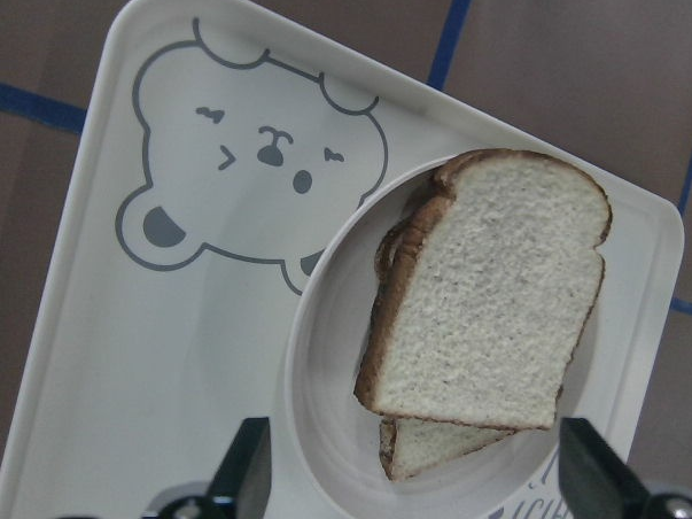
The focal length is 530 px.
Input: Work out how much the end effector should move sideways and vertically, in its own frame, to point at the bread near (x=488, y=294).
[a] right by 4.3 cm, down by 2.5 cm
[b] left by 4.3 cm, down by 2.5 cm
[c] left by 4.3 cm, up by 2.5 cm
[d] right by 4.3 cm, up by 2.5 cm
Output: [d]
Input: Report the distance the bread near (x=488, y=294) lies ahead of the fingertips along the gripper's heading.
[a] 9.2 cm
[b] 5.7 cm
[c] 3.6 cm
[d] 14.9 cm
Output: [a]
